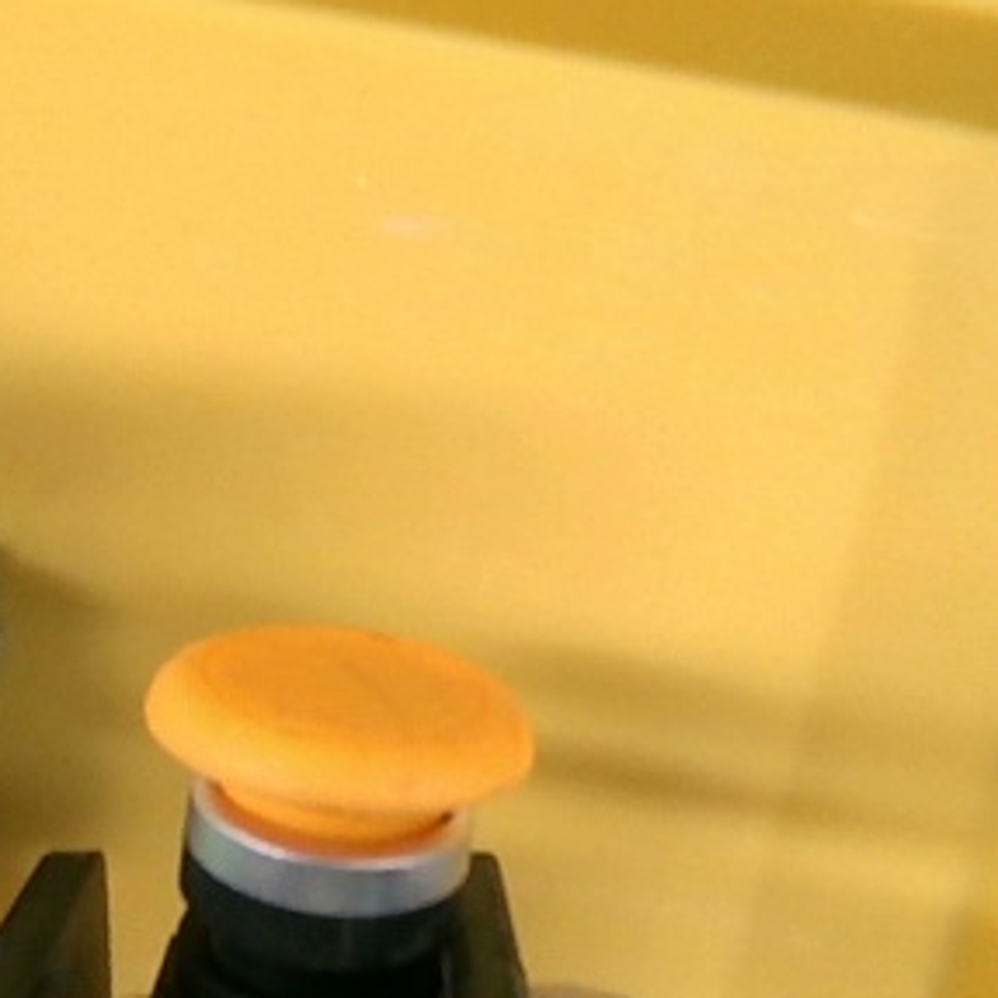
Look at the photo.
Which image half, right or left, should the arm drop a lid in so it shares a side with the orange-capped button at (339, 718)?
left
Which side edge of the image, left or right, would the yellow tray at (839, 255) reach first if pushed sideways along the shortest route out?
right
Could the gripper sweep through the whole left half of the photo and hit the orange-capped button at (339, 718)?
yes
